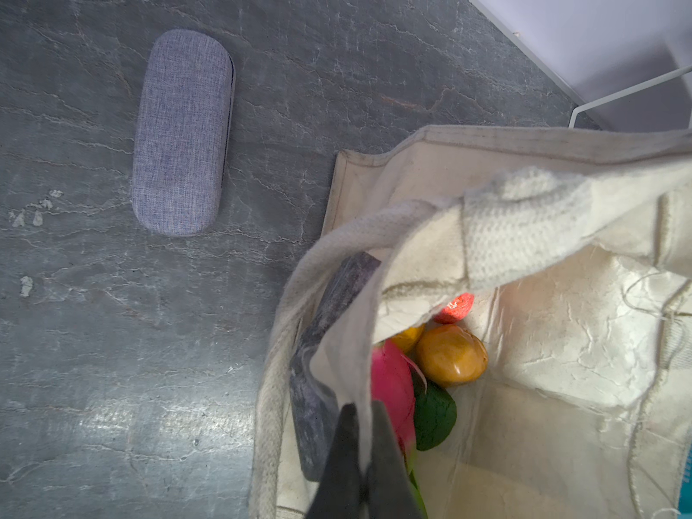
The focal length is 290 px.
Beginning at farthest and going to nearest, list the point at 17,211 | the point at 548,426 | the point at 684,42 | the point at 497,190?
the point at 684,42, the point at 548,426, the point at 17,211, the point at 497,190

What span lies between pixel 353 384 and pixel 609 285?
0.253 meters

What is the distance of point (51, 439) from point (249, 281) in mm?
181

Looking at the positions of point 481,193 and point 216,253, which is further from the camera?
point 216,253

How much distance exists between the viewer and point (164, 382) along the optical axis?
0.264 metres

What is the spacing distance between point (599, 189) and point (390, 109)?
316 mm

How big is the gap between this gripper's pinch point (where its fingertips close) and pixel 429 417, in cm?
20.9

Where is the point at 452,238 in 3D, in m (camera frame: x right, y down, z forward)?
(0.030, -0.006, 0.082)

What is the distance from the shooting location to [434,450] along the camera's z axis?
296mm

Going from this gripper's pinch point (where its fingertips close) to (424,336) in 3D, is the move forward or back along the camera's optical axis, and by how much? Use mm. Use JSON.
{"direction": "forward", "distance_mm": 186}

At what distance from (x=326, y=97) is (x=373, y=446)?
325 mm

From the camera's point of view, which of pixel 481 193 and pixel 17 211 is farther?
pixel 17 211

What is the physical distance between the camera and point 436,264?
0.281 feet

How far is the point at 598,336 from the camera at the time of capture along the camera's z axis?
9.51 inches

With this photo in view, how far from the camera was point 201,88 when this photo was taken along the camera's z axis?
241 millimetres

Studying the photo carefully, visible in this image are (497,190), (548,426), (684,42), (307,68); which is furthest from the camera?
(684,42)

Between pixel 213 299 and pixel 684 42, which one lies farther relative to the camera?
pixel 684 42

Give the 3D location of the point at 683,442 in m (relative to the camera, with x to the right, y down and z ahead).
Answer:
(0.268, 0.136, 0.222)

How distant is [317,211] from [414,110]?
18.2 centimetres

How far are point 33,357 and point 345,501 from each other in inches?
11.51

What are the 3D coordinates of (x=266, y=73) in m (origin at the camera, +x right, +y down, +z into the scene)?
(-0.079, -0.175, 0.295)

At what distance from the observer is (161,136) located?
0.235 metres

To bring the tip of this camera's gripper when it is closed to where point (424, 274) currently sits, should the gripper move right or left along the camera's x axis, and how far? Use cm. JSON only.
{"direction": "right", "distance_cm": 2.1}

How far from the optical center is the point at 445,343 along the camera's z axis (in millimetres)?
267

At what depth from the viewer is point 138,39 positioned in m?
0.253

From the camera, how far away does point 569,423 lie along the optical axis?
0.875ft

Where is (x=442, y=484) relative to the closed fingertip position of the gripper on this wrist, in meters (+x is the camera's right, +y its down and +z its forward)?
(0.092, 0.154, 0.188)
